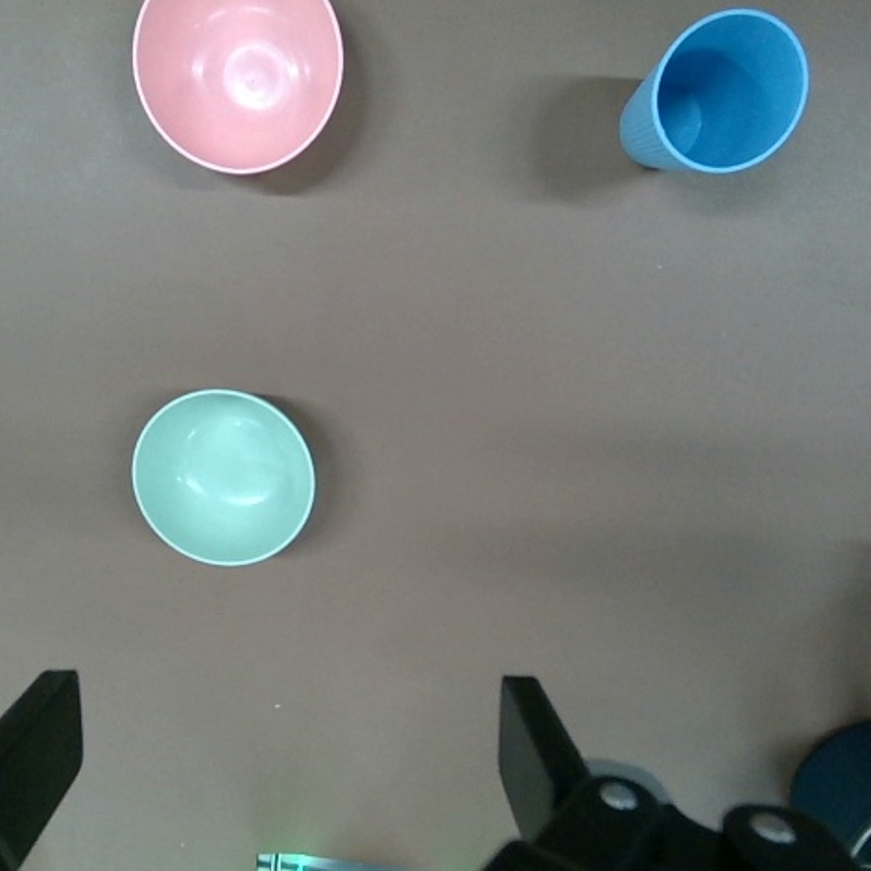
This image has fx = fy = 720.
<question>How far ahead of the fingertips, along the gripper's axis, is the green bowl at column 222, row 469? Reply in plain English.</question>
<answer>About 41.0 centimeters.</answer>
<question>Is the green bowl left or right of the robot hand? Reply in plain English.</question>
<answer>Should be left.</answer>
